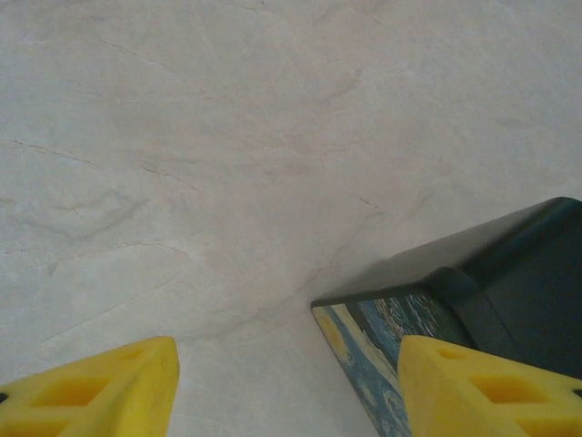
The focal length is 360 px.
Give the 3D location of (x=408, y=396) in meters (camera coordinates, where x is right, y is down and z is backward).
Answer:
(0.030, 0.044, -0.087)

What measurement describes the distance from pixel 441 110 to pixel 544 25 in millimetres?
195

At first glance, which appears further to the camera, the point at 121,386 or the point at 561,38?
the point at 561,38

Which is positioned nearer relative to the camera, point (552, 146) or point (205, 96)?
point (205, 96)

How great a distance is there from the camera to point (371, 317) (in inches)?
7.28

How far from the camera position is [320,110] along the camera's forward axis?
1.114ft

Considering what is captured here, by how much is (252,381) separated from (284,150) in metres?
0.19

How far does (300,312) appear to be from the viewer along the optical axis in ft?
0.95

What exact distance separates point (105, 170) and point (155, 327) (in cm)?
13.4

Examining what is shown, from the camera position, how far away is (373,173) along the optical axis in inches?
13.06

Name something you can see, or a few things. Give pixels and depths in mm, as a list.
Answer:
- blue-yellow painted lid [382, 350]: 192 mm

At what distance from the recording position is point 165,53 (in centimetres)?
32.8

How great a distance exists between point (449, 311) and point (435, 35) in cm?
36.7

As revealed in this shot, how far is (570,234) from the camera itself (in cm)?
14.1

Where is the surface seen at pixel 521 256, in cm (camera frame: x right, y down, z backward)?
(9.1, 1.4, -13.6)

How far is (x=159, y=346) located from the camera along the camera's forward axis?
0.08m

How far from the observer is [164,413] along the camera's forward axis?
0.276 feet

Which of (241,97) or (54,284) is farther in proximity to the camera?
(241,97)
